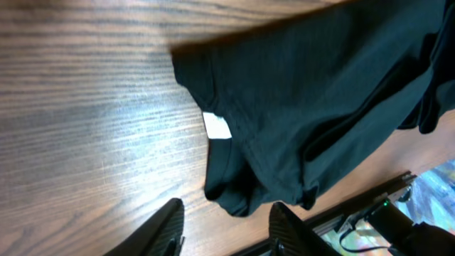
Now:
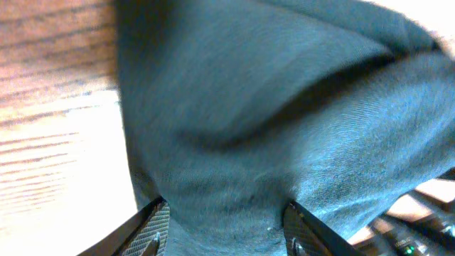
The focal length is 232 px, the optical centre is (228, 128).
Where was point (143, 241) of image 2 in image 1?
on the gripper
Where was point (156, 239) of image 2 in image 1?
on the gripper
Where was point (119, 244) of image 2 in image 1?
on the gripper
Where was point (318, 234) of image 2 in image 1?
on the gripper
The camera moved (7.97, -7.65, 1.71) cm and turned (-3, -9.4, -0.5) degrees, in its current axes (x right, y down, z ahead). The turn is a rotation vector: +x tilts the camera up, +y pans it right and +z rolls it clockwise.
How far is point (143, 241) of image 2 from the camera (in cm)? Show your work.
In image 1: it moves with the camera, so can't triangulate
Estimated depth ≈ 7.0 cm
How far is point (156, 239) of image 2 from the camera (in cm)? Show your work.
In image 1: it moves with the camera, so can't triangulate
Estimated depth ≈ 8.1 cm
